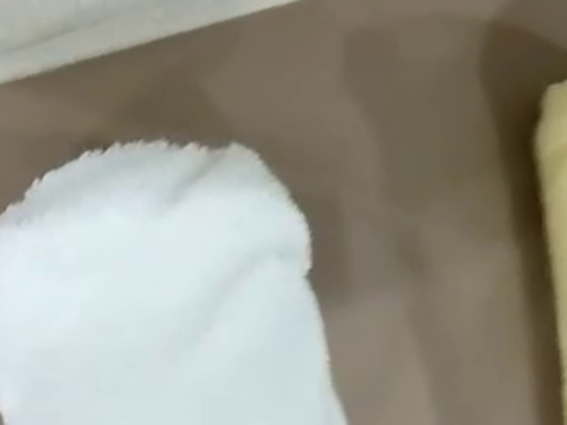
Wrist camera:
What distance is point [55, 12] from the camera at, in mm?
146 mm

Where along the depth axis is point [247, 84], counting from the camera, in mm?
215 mm

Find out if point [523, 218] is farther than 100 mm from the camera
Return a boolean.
True

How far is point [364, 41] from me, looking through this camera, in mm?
225 mm

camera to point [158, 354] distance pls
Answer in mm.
138 mm

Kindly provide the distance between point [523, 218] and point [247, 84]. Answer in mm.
108 mm

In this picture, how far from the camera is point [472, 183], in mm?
237 mm

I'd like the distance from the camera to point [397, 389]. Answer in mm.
230 mm

